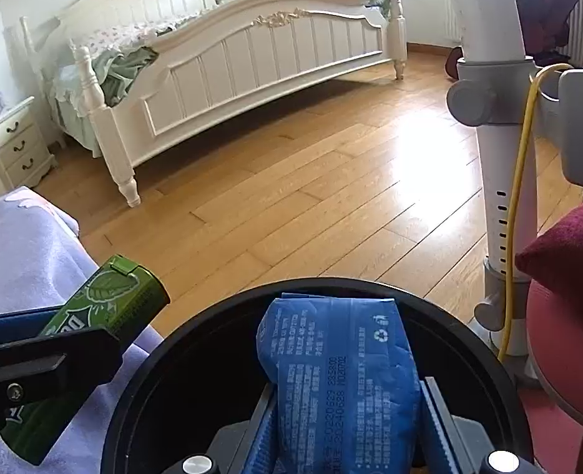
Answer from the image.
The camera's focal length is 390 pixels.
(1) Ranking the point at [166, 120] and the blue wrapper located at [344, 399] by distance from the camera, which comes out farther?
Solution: The point at [166, 120]
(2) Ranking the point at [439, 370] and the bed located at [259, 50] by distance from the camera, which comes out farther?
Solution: The bed located at [259, 50]
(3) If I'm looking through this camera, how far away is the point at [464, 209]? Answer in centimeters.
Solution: 110.2 centimeters
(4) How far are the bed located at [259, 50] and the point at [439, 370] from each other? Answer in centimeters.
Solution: 179.1 centimeters
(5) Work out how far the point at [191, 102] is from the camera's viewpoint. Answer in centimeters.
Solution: 159.8 centimeters
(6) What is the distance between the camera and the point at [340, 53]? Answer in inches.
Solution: 80.0 inches
